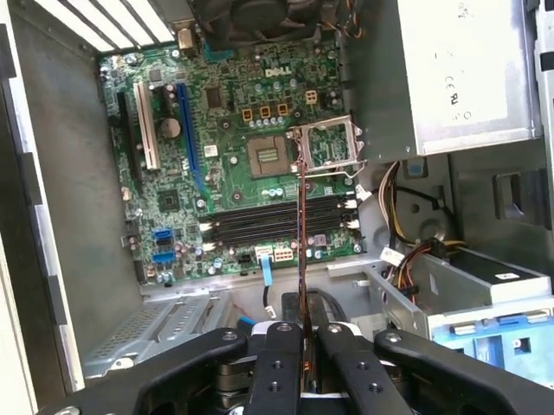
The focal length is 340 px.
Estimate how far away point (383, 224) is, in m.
0.375
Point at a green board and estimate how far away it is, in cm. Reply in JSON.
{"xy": [260, 84], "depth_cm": 35.1}
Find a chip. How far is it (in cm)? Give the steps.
Location: (212, 92)
Endpoints: (212, 87), (215, 108)
Size in the image = sqrt((215 - 212)^2 + (108 - 87)^2) = 21 px
True size: about 2.2 cm
Depth = focal length * true size / size in the image = 340 * 2.2 / 21 = 35.6 cm
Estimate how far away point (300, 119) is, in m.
0.355
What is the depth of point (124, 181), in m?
0.357
